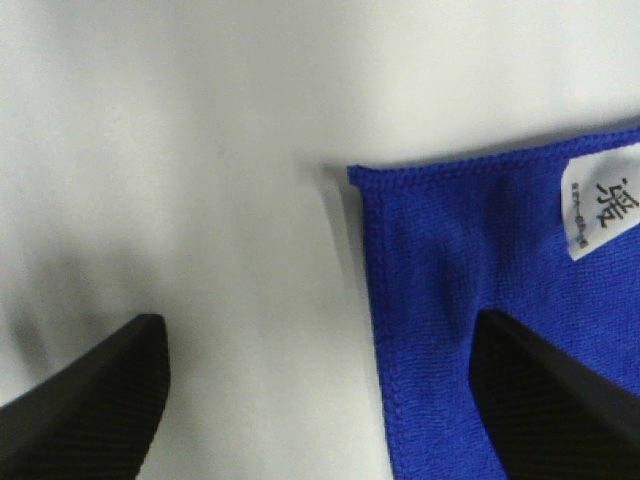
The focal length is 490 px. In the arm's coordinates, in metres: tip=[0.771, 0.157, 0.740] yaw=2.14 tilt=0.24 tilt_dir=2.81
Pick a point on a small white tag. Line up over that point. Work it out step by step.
Small white tag: at (601, 182)
Where the gripper would land: (308, 326)
Gap right in the image ≈ 0.077 m
Gap up in the image ≈ 0.039 m
Image right, in the arm's axes = (cos(yaw), sin(yaw)) = (cos(2.14), sin(2.14)) = (-0.539, 0.842)
Image up, in the arm's axes = (-sin(yaw), cos(yaw)) = (-0.842, -0.539)
Move = gap right × image right + gap up × image up = 0.077 × (-0.539, 0.842) + 0.039 × (-0.842, -0.539) = (-0.074, 0.044) m
New position = tip + move = (0.771, 0.157) + (-0.074, 0.044) = (0.697, 0.201) m
Distance to move = √((-0.074)² + 0.044²) = 0.086 m
Already lined up (within 0.02 m)? 0.086 ≥ 0.02, so no
